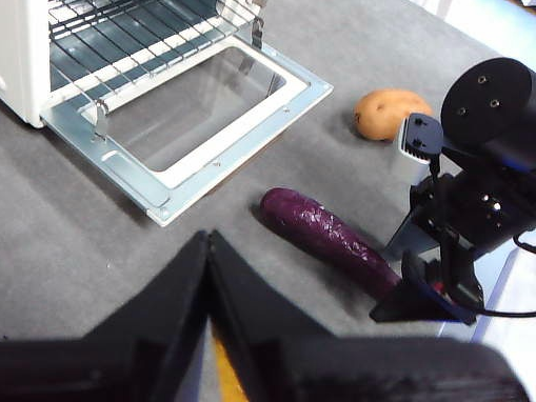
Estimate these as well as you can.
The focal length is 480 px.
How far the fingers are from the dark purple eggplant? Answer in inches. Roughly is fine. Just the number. 13
